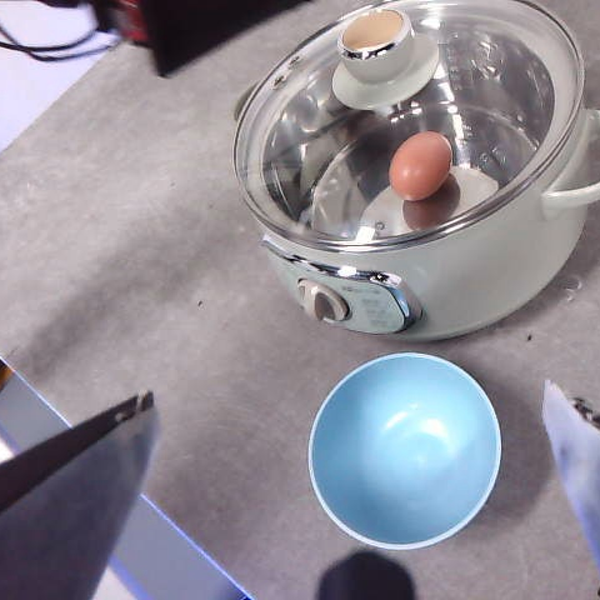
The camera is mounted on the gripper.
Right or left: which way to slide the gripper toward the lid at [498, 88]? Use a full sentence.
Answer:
Relative to the gripper, the lid at [498, 88] is on the right.
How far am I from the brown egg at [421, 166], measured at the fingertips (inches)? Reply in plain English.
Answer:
Straight-line range from the fingertips to the brown egg at [421, 166]: 12.4 in.
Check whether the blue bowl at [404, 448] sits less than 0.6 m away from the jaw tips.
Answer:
Yep
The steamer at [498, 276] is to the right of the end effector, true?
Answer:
Yep
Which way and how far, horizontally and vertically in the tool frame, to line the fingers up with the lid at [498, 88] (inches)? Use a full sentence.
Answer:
To line the gripper up with the lid at [498, 88] in its own frame, it should move 4.2 in right and 2.6 in up.
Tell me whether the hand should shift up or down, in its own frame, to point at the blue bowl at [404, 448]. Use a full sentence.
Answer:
For pointing at the blue bowl at [404, 448], the required vertical shift in the tool frame is down.
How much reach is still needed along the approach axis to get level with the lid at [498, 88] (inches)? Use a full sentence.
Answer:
The remaining forward travel before the fingers are even with the lid at [498, 88] is 13.3 in.
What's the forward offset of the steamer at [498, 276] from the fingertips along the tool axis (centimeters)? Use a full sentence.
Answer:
Looking down the gripper's axis, the fingertips are behind the steamer at [498, 276] by 22.4 cm.
